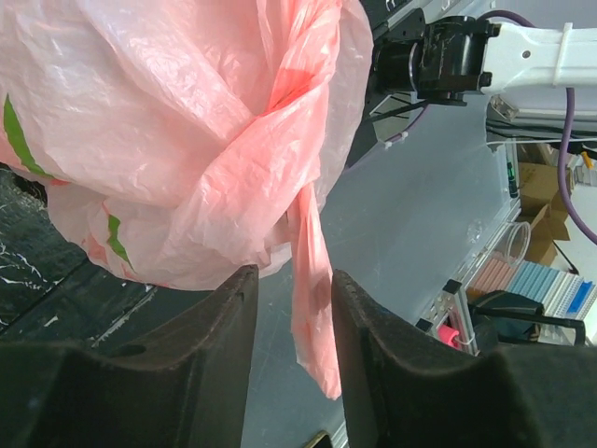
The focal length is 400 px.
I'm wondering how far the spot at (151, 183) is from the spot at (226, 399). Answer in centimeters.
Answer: ~10.2cm
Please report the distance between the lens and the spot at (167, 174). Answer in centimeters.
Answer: 15.9cm from the camera.
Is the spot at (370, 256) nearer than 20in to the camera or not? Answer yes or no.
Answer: no
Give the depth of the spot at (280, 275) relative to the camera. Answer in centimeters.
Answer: About 49.6cm.
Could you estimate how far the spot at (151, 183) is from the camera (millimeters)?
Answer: I'd say 159mm.
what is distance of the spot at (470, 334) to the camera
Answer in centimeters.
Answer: 87.8cm, roughly.
